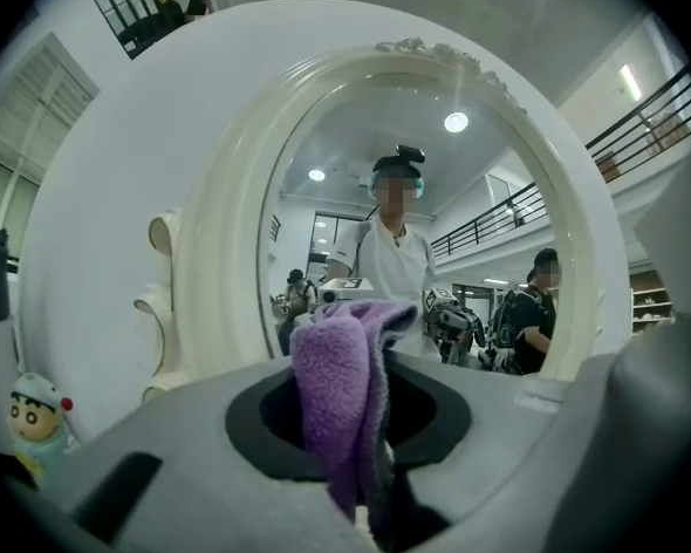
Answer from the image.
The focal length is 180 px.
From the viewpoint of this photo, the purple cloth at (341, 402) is 66 mm away.
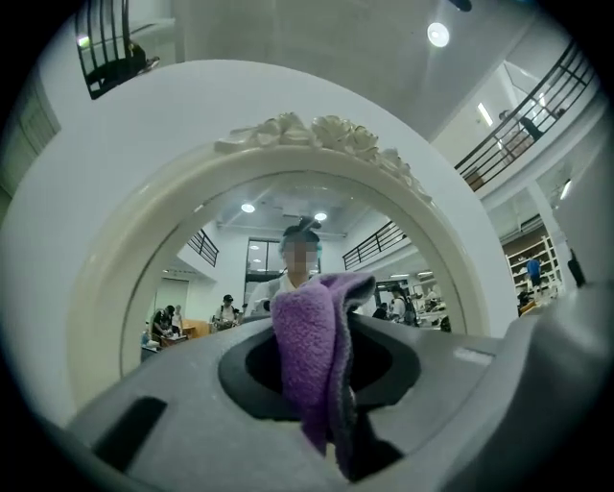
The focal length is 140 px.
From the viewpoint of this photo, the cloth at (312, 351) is 62 mm away.
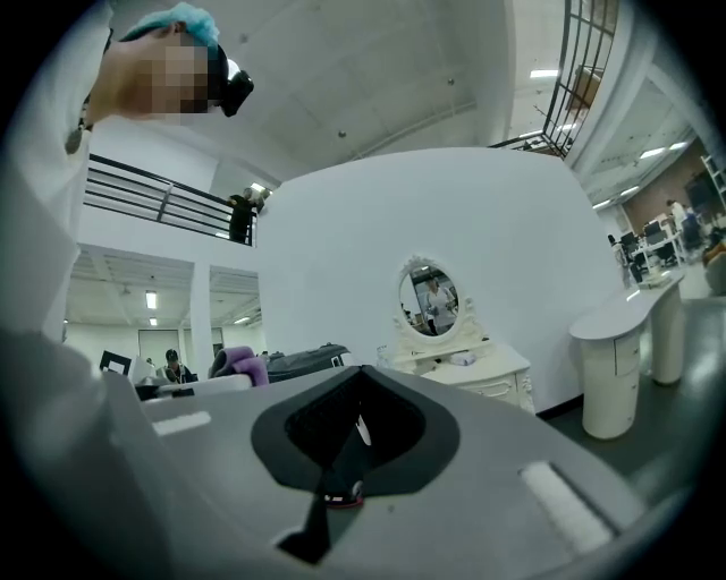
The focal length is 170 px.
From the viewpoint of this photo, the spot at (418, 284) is 1422 mm away.
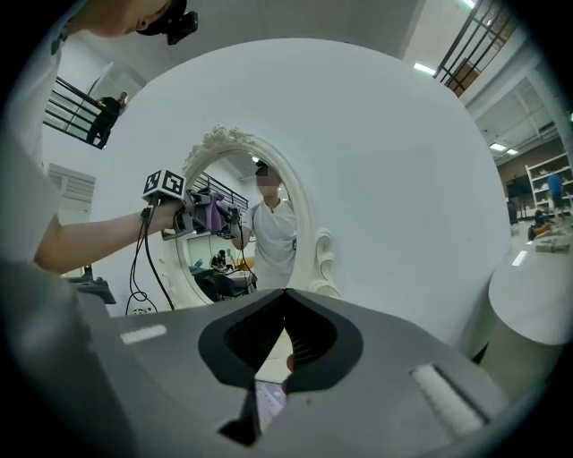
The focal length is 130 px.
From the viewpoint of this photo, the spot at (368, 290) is 329 mm away.
